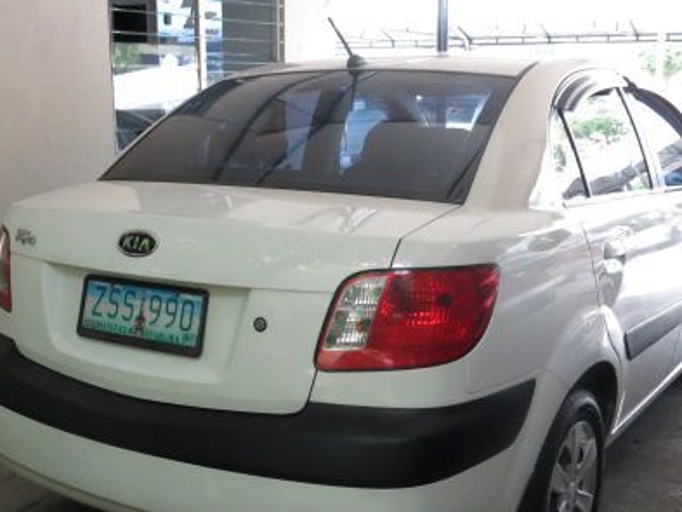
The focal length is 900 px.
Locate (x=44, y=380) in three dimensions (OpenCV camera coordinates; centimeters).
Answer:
(-75, 32, 228)

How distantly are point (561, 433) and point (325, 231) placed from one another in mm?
862

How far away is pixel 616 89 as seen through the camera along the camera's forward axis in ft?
10.5

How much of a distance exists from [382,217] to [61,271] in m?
0.84

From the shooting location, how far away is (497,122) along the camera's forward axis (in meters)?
2.42

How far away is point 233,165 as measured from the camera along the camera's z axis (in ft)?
8.36

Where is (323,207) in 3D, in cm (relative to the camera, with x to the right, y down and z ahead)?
(-4, -12, 217)

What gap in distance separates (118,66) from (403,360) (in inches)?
119

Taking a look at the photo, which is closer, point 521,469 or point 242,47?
point 521,469

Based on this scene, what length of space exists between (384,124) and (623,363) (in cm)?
105

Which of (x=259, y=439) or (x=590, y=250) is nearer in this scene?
(x=259, y=439)

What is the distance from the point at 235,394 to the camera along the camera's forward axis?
1.98 m

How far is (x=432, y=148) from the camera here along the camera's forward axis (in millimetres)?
2386

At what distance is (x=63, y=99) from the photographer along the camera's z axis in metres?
3.93

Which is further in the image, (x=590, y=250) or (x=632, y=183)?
(x=632, y=183)

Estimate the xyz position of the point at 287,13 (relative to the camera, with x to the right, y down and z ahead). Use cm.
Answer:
(-32, -144, 544)

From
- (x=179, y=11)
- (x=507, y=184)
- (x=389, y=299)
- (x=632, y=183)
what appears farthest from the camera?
(x=179, y=11)

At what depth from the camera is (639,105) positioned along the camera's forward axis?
11.3ft

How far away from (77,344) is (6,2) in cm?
197

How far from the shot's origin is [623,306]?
270cm

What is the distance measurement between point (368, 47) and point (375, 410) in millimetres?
17919

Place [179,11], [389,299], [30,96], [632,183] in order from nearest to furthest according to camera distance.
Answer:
1. [389,299]
2. [632,183]
3. [30,96]
4. [179,11]

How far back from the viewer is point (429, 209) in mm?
2135
